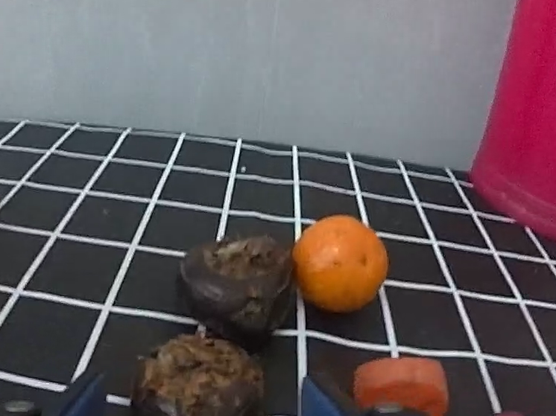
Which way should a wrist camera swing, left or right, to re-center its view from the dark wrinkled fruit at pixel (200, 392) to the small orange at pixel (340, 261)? Right
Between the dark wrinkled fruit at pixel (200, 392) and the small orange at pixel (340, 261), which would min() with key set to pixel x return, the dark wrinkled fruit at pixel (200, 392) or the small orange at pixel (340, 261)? The dark wrinkled fruit
